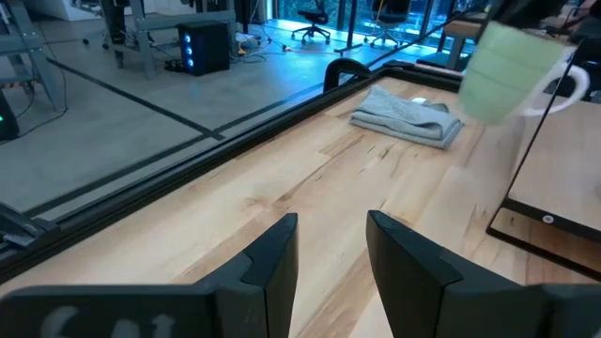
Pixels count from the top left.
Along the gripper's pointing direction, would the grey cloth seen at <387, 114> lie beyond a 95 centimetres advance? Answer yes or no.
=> No.
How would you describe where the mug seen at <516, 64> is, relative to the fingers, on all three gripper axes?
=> Right 21.2 centimetres, up 5.4 centimetres, forward 23.8 centimetres.
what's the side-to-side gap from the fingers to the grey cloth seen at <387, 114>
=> Right 12.4 centimetres.
